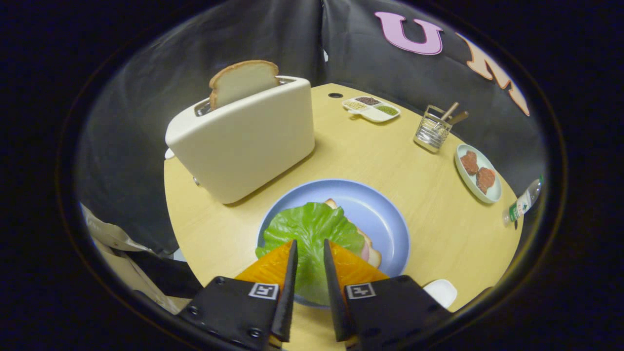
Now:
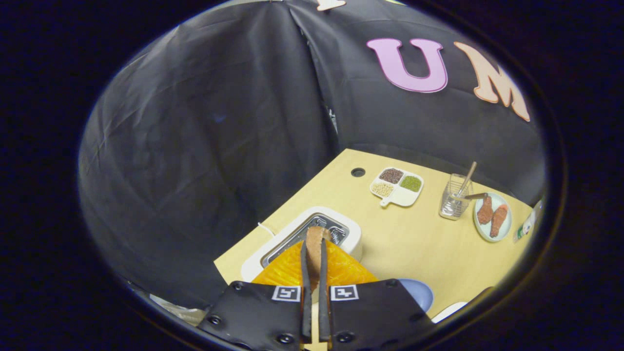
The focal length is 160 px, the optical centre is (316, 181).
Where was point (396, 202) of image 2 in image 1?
[367, 116]
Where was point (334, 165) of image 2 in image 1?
[314, 89]
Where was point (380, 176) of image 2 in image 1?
[356, 99]
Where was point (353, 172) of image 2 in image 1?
[330, 95]
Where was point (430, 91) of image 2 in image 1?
[424, 53]
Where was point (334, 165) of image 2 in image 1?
[315, 89]
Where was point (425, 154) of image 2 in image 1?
[410, 103]
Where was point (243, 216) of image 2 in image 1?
hidden
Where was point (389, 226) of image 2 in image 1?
[352, 133]
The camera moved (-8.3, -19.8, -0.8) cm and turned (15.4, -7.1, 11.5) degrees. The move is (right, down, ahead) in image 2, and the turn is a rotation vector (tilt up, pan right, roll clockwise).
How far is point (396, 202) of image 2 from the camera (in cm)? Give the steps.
In image 1: (367, 116)
Lens distortion: too large to triangulate
Depth ≈ 44.0 cm
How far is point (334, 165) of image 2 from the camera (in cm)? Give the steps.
In image 1: (315, 89)
Lens distortion: too large to triangulate
Depth ≈ 69.6 cm
